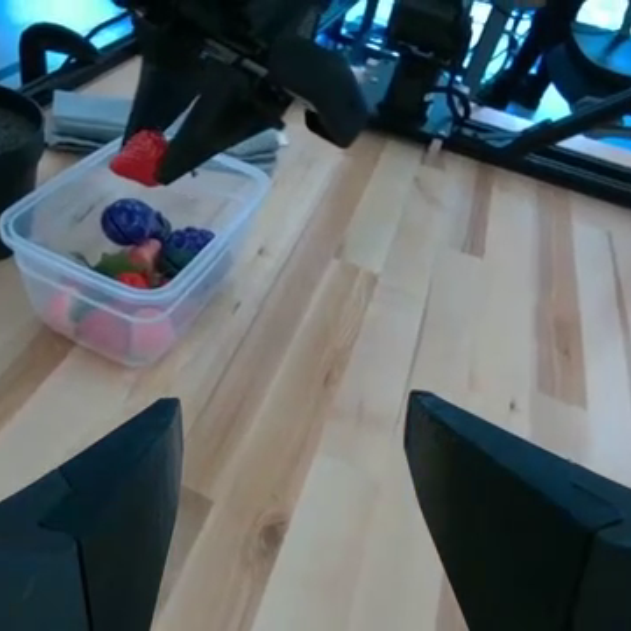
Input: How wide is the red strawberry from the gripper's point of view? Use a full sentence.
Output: The red strawberry measures 25 mm across.
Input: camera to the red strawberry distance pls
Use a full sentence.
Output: From the lens, the red strawberry is about 330 mm away.
